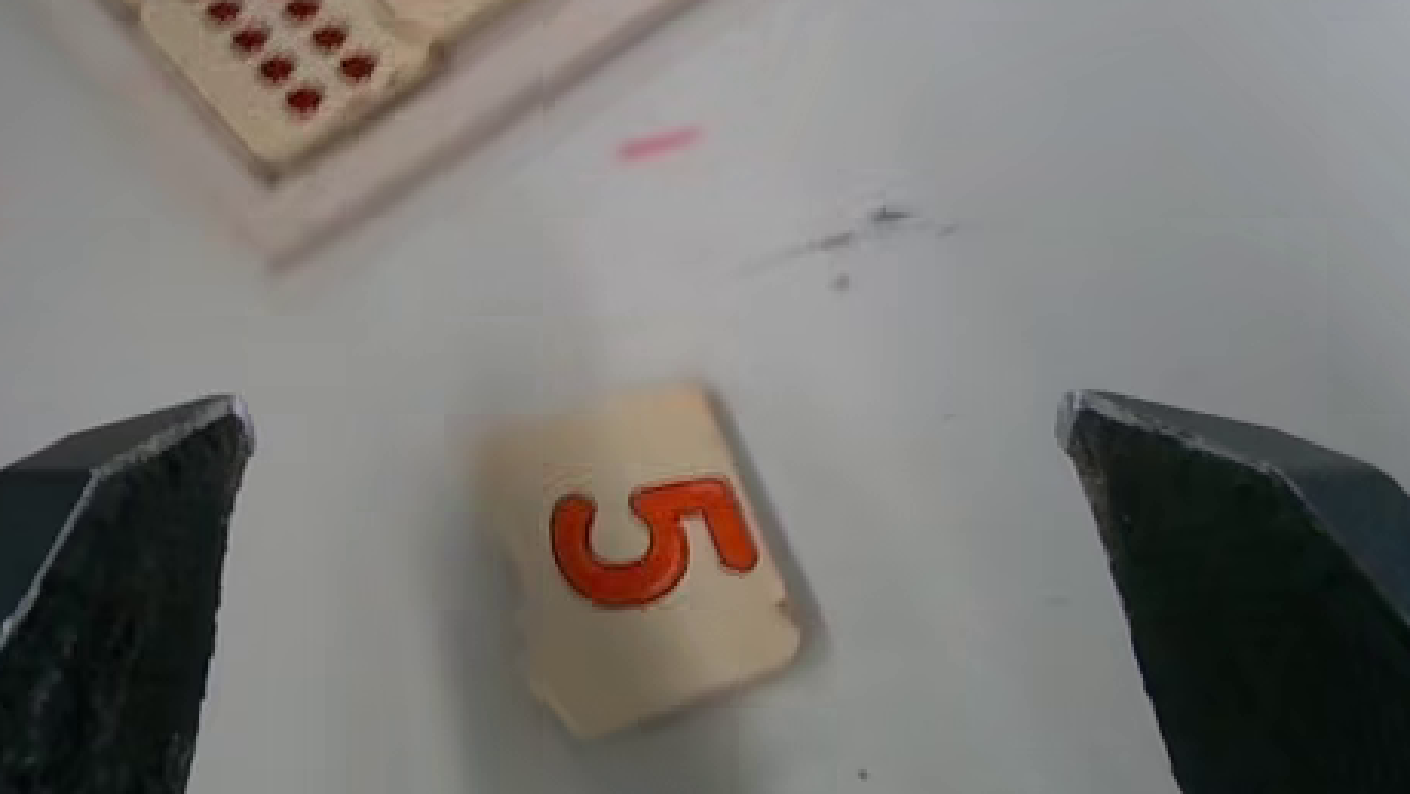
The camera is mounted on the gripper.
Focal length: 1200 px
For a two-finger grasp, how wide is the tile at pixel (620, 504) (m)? 0.028 meters
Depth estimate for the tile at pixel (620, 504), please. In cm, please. 13.8 centimeters
